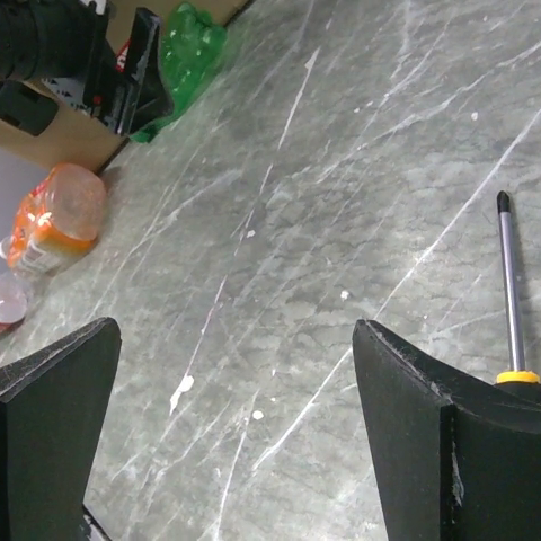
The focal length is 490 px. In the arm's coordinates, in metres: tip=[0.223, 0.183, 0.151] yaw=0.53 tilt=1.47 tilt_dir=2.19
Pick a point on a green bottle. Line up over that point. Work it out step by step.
Green bottle: at (195, 36)
Going straight down, the gripper lands at: (438, 420)
Gap right in the picture ≈ -0.148 m
Gap up in the picture ≈ 0.398 m
Picture right, in the arm's axes = (cos(yaw), sin(yaw)) = (cos(0.53), sin(0.53)) = (0.863, 0.506)
Picture up, in the arm's axes = (-sin(yaw), cos(yaw)) = (-0.506, 0.863)
Move = gap right · picture right + gap up · picture up = -0.148 · (0.863, 0.506) + 0.398 · (-0.506, 0.863) = (-0.329, 0.269) m
Goal = tip + move = (0.223, 0.183) + (-0.329, 0.269) = (-0.106, 0.452) m
Distance to move = √((-0.329)² + 0.269²) = 0.425 m
Lined up to begin with (within 0.02 m)? 0.425 ≥ 0.02, so no
